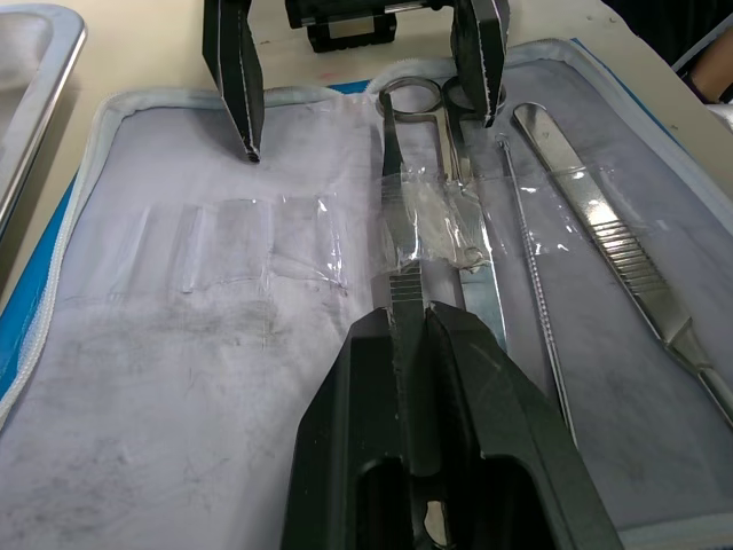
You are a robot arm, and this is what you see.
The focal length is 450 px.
[request] Give the range difference of point (68,130) relative to point (269,224). Use centimeters.
[reply] Approx. 5.0 centimeters.
[request] Range to point (542,135)? Use centimeters.
[reply] Approx. 13.4 centimeters.
[request] which is nearer, point (151,160) or point (138,448)
[reply] Point (138,448).
[request] Estimate the distance between the camera and point (470,65). Use centimeters.
[reply] Approx. 14.9 centimeters.
